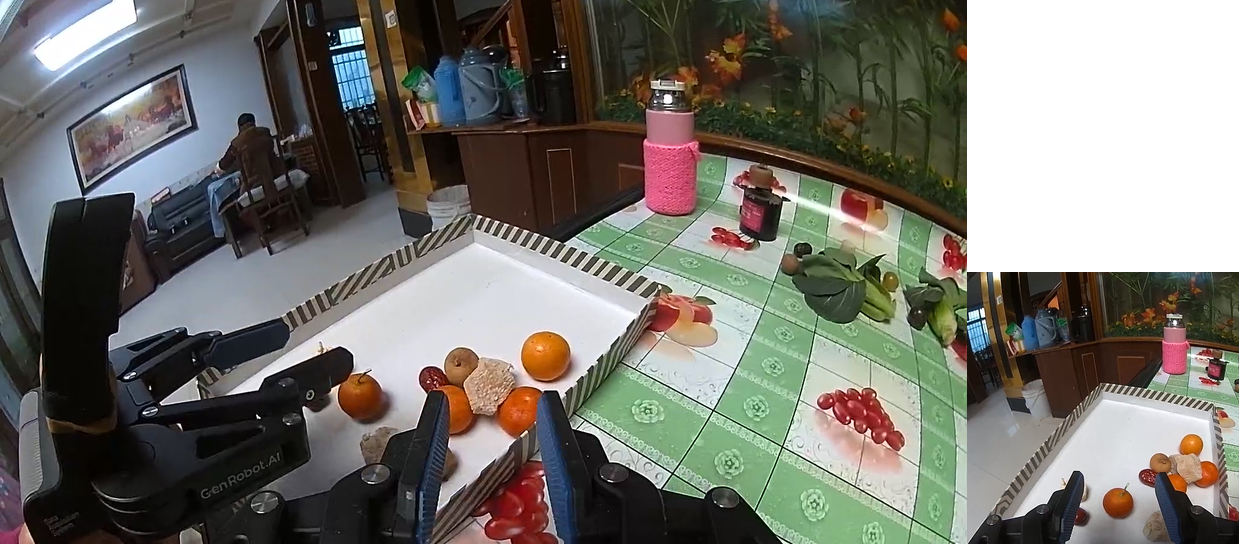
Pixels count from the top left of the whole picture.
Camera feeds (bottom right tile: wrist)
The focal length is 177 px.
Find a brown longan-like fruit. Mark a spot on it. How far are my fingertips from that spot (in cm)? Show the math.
Where the fingertips would meet: pixel (1118, 480), depth ~ 13.1 cm
Brown longan-like fruit: pixel (1160, 462), depth ~ 20.5 cm
Forward = object depth - fingertip depth = 20.5 - 13.1 = 7.4 cm
Right of the fingertips ~ 5.0 cm
Down from the fingertips ~ -0.2 cm
Total distance = sqrt(forward**2 + right**2 + down**2) = sqrt(7.4**2 + 5.0**2 + (-0.2)**2) = 8.9 cm
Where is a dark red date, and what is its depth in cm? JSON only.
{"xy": [1147, 476], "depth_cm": 20.0}
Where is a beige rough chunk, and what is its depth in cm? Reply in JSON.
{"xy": [1186, 467], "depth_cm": 19.2}
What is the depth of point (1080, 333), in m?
1.237
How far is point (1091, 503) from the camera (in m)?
0.188
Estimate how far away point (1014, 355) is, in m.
1.451
